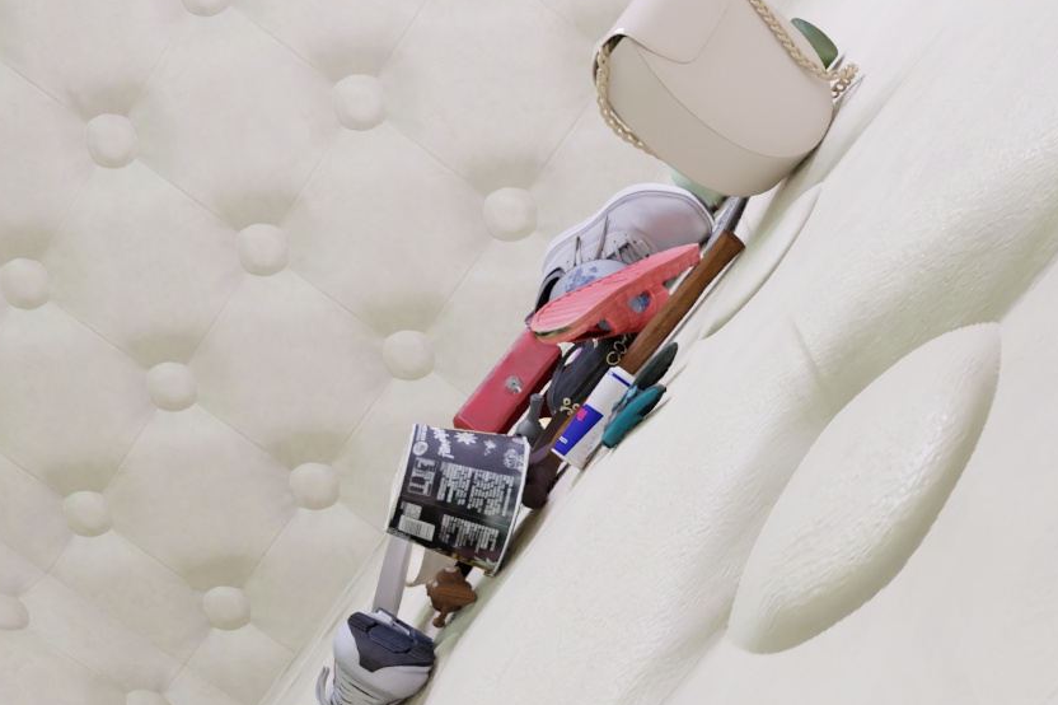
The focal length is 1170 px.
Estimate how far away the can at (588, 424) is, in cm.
102.9
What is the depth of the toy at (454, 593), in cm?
112.5
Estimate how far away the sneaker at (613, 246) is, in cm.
132.7
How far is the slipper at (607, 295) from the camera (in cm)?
116.6
